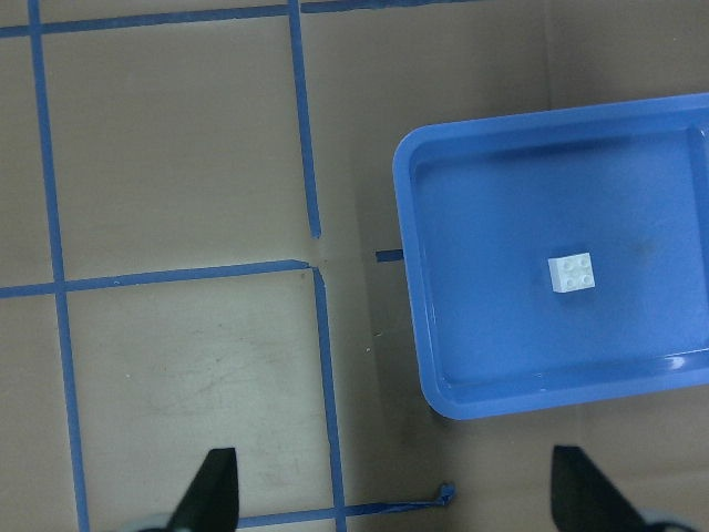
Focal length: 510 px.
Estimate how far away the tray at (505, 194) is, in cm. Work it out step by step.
Actual span ≈ 26.5 cm
Edge pixels: (548, 112), (583, 401)
Span in pixels = √((583 - 548)² + (401 - 112)²) = 291 px
Distance from the camera = focal length × actual span / span in pixels = 510 × 26.5 / 291 = 46.4 cm
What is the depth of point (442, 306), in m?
0.491
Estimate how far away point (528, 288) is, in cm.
49.4
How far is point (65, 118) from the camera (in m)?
0.479
